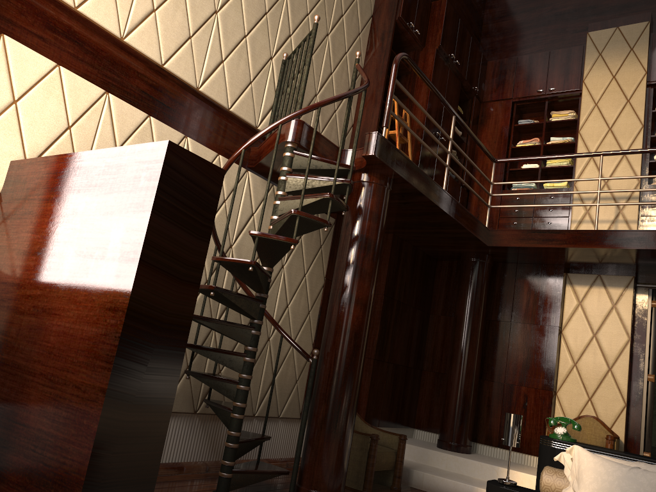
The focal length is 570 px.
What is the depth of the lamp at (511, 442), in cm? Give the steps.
Endpoints: (513, 413), (507, 485)
Actual size ≈ 41.2 cm
Size in pixels = √((513 - 507)² + (485 - 413)²) = 72 px
Distance from the camera = focal length · actual size / size in pixels = 570 · 41.2 / 72 = 326.2 cm
